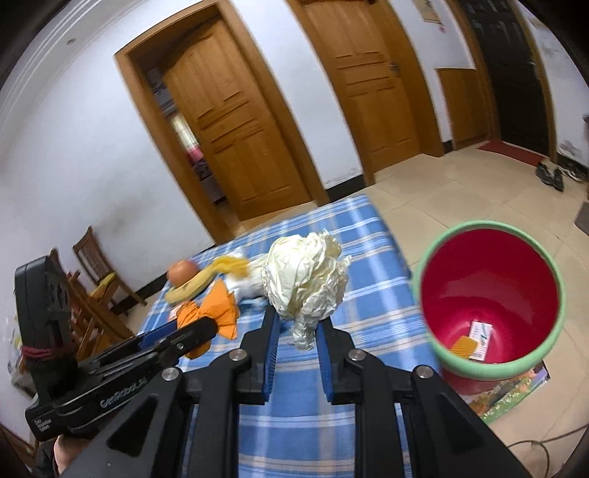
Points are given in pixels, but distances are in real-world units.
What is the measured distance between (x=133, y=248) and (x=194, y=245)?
59.0 cm

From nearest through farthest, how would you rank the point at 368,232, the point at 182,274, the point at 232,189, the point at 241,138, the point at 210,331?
the point at 210,331 → the point at 368,232 → the point at 182,274 → the point at 241,138 → the point at 232,189

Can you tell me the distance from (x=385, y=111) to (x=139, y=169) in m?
2.133

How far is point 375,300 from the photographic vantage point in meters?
0.252

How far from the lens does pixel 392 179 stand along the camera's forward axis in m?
1.709

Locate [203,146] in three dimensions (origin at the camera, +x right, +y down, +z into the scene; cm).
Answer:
(-84.3, -101.1, 179.0)

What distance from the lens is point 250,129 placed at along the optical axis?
1.633m

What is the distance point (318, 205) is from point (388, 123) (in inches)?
42.36

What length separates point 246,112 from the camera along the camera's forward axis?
1.536 m

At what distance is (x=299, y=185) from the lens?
6.160 ft

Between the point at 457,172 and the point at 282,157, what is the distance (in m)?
1.468

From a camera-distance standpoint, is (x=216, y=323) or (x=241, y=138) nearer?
(x=216, y=323)

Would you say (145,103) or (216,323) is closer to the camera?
(216,323)

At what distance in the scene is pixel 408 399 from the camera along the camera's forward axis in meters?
0.061

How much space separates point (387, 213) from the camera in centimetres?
137.5

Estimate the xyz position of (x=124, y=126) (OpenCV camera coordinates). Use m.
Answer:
(-1.255, -0.948, 1.095)

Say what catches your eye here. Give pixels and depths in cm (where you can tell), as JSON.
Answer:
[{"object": "crumpled cream paper ball", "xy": [305, 279], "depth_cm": 10.3}, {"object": "bin", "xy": [490, 298]}]

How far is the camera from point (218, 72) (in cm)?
131.2
